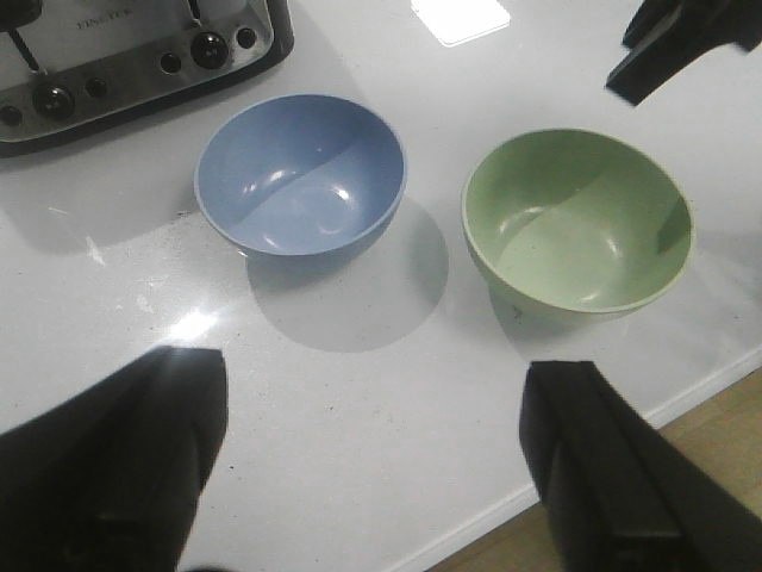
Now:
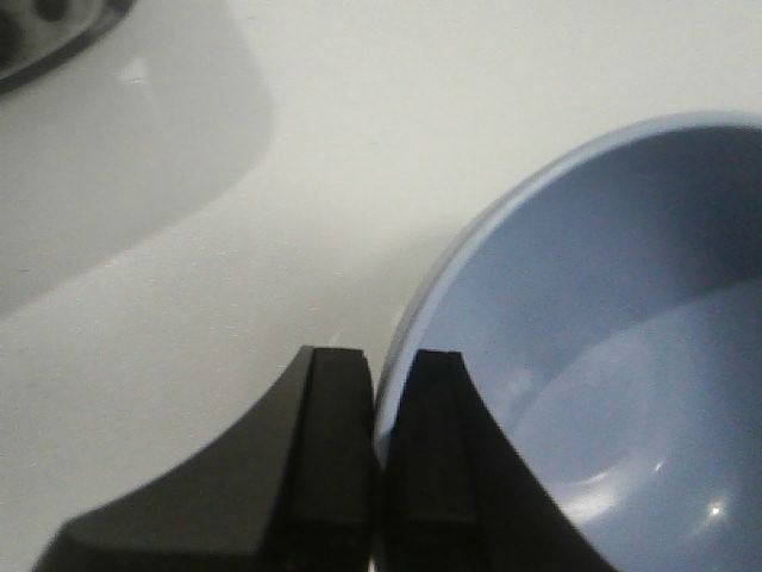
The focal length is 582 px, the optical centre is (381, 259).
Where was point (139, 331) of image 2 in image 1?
[269, 223]
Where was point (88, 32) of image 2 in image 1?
[264, 55]
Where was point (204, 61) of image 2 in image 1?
[329, 84]
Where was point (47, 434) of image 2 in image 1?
[201, 277]
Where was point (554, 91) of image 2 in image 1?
[569, 98]
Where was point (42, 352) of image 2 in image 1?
[206, 230]
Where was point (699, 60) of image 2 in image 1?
[684, 80]
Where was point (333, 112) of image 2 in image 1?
[410, 110]
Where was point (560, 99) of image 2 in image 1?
[574, 103]
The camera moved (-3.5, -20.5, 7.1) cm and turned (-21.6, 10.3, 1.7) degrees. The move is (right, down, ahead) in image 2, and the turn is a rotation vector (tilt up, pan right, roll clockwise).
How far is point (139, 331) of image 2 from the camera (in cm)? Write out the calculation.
In image 1: (269, 223)
Lens distortion: small
With the camera's turn undone = (269, 223) rotated by (21.6, -10.3, -1.7) degrees = (131, -18)
Shift in y = -18 - 331 = -349 px
Pixels from centre = -18 - 259 = -277 px
Depth = (focal length * move down - pixels from centre * move ahead) / shift = (582 * (-20.5) - (-277) * 7.1) / (-349) = (-11931 - (-1966.7)) / (-349) = -9964.3 / (-349) = 28.6 cm
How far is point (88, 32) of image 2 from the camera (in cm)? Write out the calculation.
In image 1: (264, 55)
Lens distortion: small
With the camera's turn undone = (264, 55) rotated by (21.6, -10.3, -1.7) degrees = (89, -266)
Shift in y = -266 - 32 = -298 px
Pixels from centre = -266 - 259 = -525 px
Depth = (focal length * move down - pixels from centre * move ahead) / shift = (582 * (-20.5) - (-525) * 7.1) / (-298) = (-11931 - (-3727.5)) / (-298) = -8203.5 / (-298) = 27.5 cm
